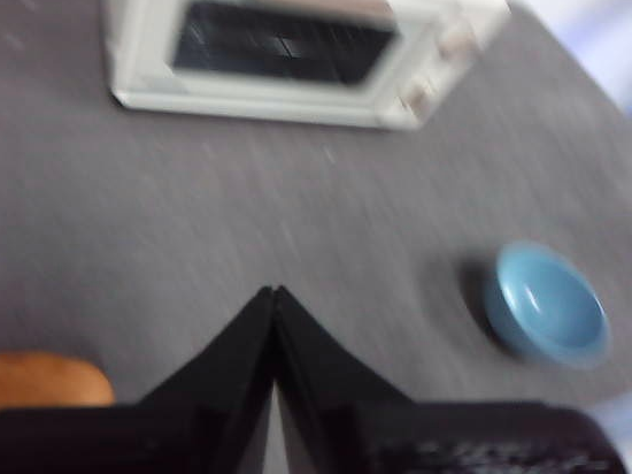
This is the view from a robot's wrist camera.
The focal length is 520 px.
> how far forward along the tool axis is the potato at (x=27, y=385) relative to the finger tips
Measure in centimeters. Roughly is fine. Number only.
15
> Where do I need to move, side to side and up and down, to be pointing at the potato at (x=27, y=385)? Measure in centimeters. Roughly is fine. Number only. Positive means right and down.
[-15, +14]
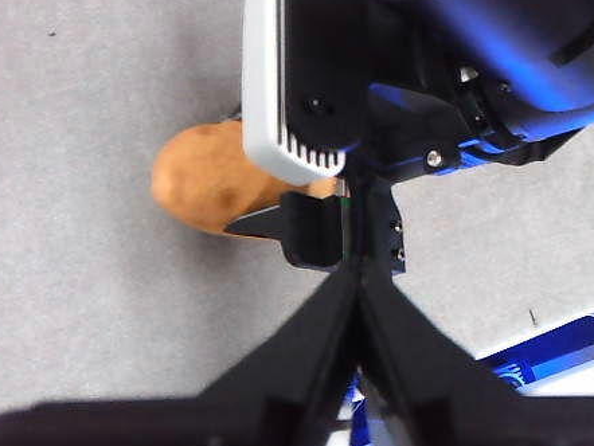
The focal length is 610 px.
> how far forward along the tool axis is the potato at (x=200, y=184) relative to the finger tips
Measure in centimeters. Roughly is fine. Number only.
17
